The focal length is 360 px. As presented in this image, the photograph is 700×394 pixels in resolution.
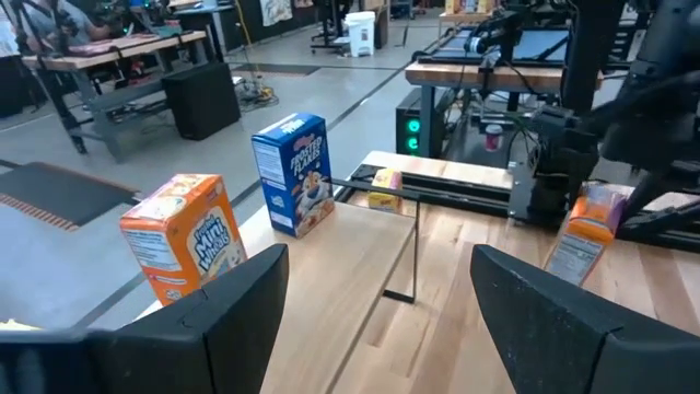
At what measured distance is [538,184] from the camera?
1.995ft

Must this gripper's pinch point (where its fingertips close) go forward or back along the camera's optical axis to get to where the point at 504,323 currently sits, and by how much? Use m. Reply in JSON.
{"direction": "back", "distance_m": 0.022}

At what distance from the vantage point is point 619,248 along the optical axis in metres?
0.56

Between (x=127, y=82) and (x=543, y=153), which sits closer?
(x=543, y=153)

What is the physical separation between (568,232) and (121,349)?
0.40m

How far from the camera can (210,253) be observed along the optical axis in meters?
0.29

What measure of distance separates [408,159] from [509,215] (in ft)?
0.98

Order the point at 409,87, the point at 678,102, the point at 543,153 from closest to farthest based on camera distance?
the point at 678,102 → the point at 543,153 → the point at 409,87

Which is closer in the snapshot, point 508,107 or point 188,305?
point 188,305

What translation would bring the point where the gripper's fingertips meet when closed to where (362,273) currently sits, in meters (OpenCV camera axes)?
(0.000, 0.054, 0.245)

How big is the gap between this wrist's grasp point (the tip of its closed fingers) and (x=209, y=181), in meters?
0.22

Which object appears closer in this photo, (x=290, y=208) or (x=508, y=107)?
(x=290, y=208)

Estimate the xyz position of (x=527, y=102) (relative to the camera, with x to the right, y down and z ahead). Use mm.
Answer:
(1489, -828, 2989)

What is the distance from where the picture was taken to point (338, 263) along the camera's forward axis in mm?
369

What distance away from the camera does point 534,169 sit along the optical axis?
1.976 ft

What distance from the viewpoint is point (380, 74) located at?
15.255 ft

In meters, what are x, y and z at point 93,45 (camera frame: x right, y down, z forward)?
(-2.130, -1.271, 2.883)

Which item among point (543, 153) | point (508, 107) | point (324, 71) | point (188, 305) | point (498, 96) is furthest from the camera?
point (324, 71)

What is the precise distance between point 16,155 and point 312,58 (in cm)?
390.2

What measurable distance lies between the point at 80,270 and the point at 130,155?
58.03 inches

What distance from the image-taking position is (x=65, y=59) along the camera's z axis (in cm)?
260.1

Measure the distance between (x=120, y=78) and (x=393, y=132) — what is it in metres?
2.45

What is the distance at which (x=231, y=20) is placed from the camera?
4.45 meters

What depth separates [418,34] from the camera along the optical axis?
6.01 m

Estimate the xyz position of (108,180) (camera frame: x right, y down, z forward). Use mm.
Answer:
(-1894, -154, 2732)

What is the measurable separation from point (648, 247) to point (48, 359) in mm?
725

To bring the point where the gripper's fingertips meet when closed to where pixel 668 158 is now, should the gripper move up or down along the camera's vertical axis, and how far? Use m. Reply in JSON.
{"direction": "up", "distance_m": 0.055}
